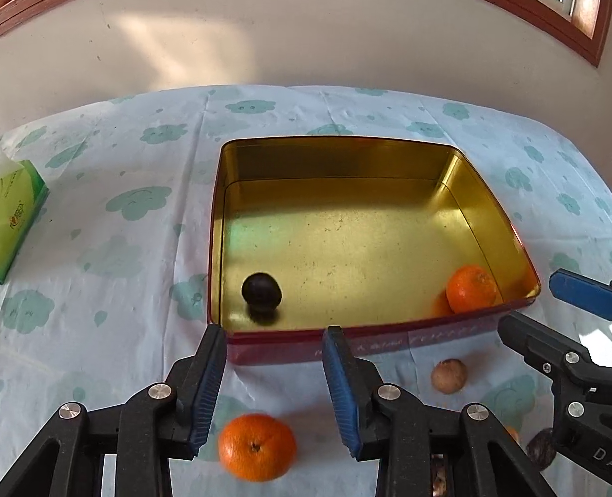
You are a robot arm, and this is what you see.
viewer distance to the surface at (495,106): 58.0 cm
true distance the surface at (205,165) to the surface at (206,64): 33.6 cm
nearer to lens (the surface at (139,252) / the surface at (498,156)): the surface at (139,252)
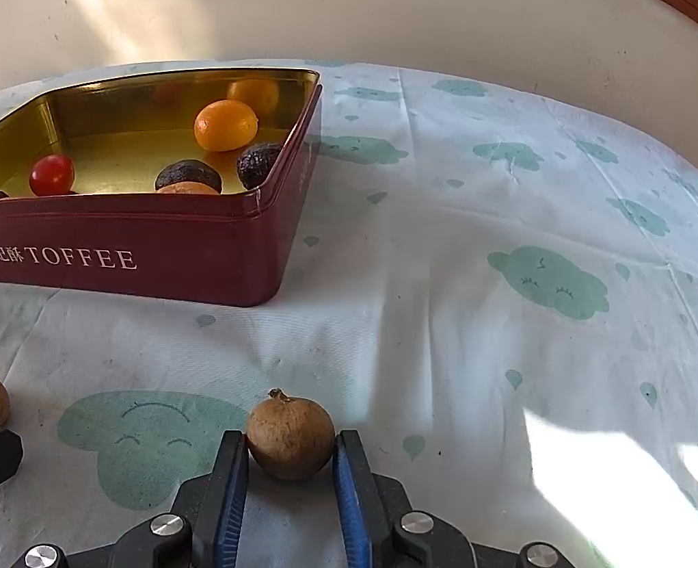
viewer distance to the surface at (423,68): 55.3 cm
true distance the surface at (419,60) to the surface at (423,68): 1.4 cm
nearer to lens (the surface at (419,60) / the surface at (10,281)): the surface at (10,281)
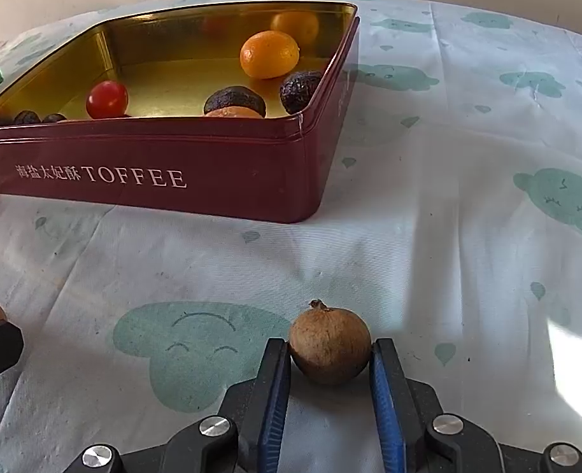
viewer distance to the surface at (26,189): 20.1 cm
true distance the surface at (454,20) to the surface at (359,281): 36.8 cm
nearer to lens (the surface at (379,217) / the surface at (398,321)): the surface at (398,321)
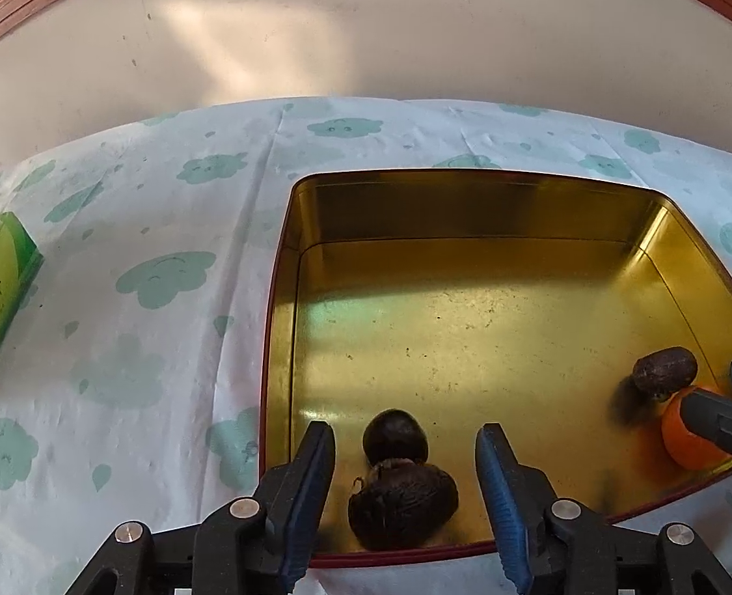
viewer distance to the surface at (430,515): 10.9 cm
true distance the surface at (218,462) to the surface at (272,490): 8.4 cm
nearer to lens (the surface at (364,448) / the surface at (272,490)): the surface at (272,490)
